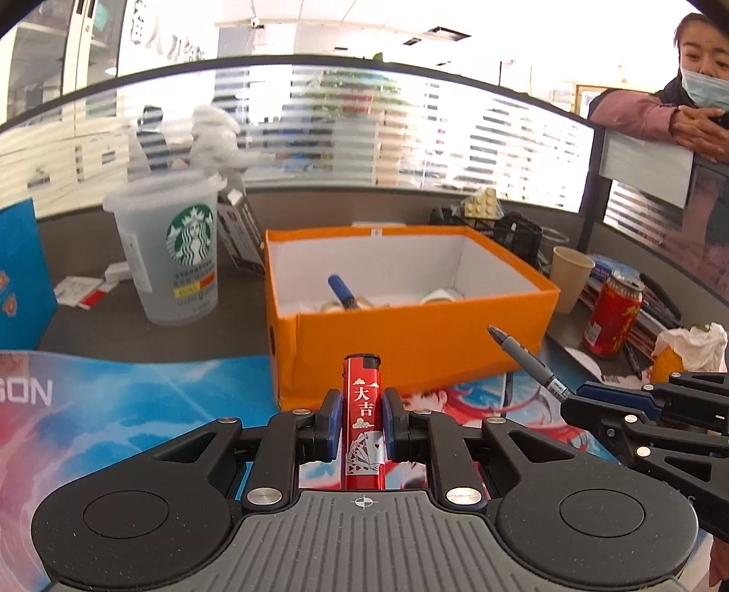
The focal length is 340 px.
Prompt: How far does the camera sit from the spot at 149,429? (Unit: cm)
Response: 24.9 cm from the camera.

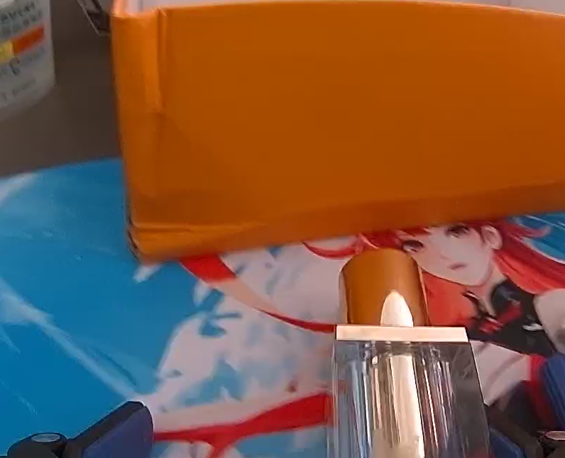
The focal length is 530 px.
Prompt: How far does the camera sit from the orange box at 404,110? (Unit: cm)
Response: 18.6 cm from the camera.

